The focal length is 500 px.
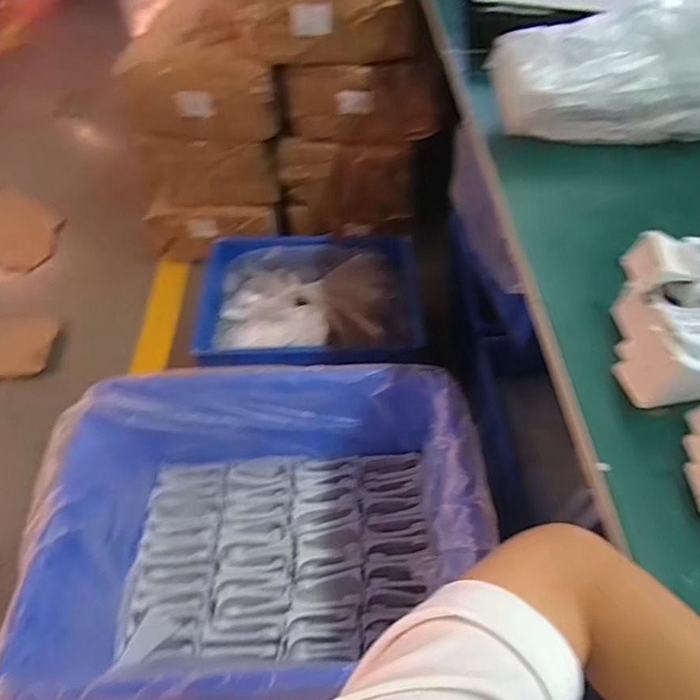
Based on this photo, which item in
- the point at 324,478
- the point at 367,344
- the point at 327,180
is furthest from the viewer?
the point at 327,180

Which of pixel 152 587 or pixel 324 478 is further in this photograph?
pixel 324 478

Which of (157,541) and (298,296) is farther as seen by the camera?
(298,296)

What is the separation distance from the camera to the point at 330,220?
5.328ft

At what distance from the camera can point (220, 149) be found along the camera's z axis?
148.0 cm

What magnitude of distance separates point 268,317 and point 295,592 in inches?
25.23

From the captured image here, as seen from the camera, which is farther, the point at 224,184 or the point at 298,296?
the point at 224,184

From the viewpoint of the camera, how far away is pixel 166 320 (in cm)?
155.7

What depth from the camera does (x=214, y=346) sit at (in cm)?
115.9

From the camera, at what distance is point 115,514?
2.424ft

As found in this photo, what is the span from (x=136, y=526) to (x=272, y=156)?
1098 mm

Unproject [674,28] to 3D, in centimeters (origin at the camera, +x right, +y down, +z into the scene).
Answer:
(36.5, -36.0, 56.2)

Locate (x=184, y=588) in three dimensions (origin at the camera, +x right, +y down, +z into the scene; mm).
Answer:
(-268, 389, 807)

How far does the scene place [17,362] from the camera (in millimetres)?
1463

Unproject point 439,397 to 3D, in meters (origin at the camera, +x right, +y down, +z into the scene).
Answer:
(0.133, 0.072, 0.732)

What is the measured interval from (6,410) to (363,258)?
107.1cm

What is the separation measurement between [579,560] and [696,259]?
30.9 cm

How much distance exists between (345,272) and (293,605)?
0.82m

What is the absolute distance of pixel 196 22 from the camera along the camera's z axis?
1.31 m

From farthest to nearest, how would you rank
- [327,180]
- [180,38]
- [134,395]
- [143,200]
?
[143,200] > [327,180] > [180,38] > [134,395]

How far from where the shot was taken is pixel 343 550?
2.761 feet

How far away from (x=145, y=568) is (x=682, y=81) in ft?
3.29

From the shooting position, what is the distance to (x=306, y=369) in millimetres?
766
